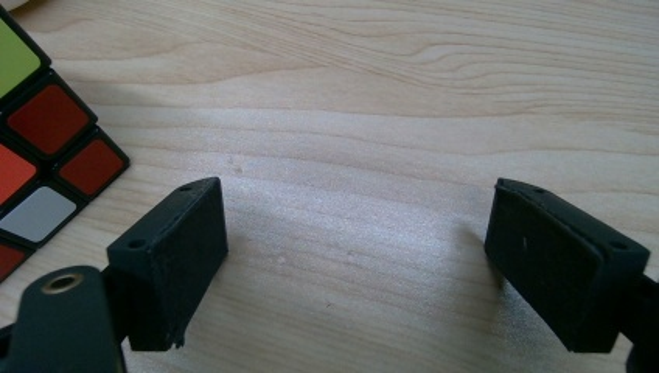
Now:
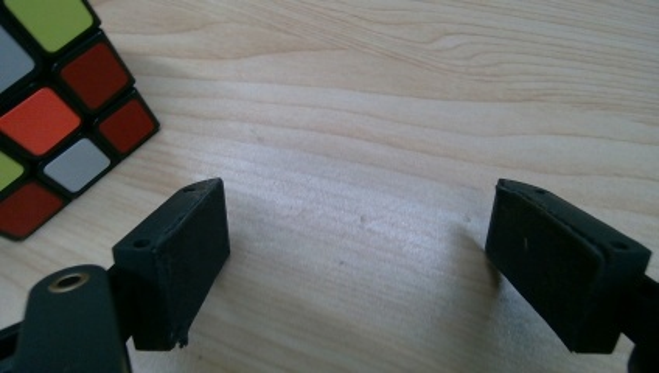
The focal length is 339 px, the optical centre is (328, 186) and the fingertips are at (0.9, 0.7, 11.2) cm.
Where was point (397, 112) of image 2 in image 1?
[382, 133]
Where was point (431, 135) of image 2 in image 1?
[418, 157]
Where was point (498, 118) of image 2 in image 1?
[487, 134]
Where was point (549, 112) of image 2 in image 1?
[540, 125]
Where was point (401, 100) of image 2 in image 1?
[386, 119]
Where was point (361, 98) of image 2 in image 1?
[343, 119]
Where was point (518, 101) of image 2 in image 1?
[508, 115]
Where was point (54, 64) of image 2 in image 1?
[0, 113]
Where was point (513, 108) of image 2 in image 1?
[503, 122]
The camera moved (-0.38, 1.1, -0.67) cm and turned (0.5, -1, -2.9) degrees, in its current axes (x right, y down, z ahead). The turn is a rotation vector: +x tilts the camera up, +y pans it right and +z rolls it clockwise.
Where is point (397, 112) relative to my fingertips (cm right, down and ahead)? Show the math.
Same point in image 1: (382, 133)
Lens distortion: small
Corrected for the turn = (382, 133) rotated by (-0.5, 1, 2.9) degrees = (391, 139)
Disparity in y = 139 − 112 = 27 px
Pixels from centre = 139 − 186 = -47 px
Depth = (focal length × move down − pixels from centre × move ahead) / disparity = (339 × 1.1 − (-47) × (-0.67)) / 27 = (372.9 − 31.49) / 27 = 341.41 / 27 = 12.6 cm
Right of the camera = (x − centre x) × depth / focal length = (397 − 328) × 12.6 / 339 = 2.6 cm
Down from the camera = (y − centre y) × depth / focal length = (112 − 186) × 12.6 / 339 = -2.8 cm
From the fingertips = (right, down, depth) − fingertips = (2.6, -2.8, 12.6) − (0.9, 0.7, 11.2) = (1.7, -3.5, 1.4) cm
Between the fingers? no
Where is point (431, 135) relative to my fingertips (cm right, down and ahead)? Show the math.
Same point in image 1: (418, 157)
Lens distortion: small
Corrected for the turn = (418, 157) rotated by (-0.5, 1, 2.9) degrees = (426, 165)
Disparity in y = 165 − 135 = 30 px
Pixels from centre = 165 − 186 = -21 px
Depth = (focal length × move down − pixels from centre × move ahead) / disparity = (339 × 1.1 − (-21) × (-0.67)) / 30 = (372.9 − 14.07) / 30 = 358.83 / 30 = 12.0 cm
Right of the camera = (x − centre x) × depth / focal length = (431 − 328) × 12.0 / 339 = 3.6 cm
Down from the camera = (y − centre y) × depth / focal length = (135 − 186) × 12.0 / 339 = -1.8 cm
From the fingertips = (right, down, depth) − fingertips = (3.6, -1.8, 12.0) − (0.9, 0.7, 11.2) = (2.7, -2.5, 0.8) cm
Between the fingers? no
